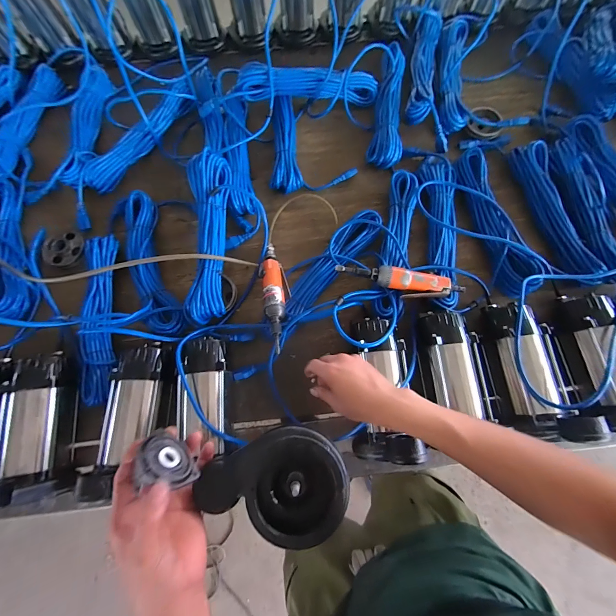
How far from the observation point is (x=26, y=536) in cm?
135.0

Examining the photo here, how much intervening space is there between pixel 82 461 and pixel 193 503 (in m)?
0.403

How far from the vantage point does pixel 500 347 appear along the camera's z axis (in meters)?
0.555

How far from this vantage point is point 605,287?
1.957 ft

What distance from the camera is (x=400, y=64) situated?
778 mm

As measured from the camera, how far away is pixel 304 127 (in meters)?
0.786

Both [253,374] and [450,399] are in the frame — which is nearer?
[450,399]

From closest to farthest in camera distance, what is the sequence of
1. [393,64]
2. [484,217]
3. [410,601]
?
[410,601], [484,217], [393,64]

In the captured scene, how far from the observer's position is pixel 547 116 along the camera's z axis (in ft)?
2.548

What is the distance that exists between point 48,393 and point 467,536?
0.727 metres

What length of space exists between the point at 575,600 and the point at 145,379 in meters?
1.781

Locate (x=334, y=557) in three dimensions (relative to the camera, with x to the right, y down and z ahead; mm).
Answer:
(48, 452, 544)

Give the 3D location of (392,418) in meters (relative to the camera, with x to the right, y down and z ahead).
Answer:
(0.102, 0.134, 0.363)

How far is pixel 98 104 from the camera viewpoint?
2.576ft

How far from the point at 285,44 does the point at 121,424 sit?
3.441 ft

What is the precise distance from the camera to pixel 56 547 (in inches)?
55.50

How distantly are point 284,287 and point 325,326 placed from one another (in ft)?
0.390

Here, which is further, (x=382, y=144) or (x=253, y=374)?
(x=382, y=144)

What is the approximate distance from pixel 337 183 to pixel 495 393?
0.564 m

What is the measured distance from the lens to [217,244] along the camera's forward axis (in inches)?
24.58

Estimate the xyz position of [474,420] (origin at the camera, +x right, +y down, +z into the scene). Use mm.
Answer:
(189, 128, 342)

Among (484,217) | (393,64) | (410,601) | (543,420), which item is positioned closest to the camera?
(410,601)

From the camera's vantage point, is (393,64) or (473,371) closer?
(473,371)
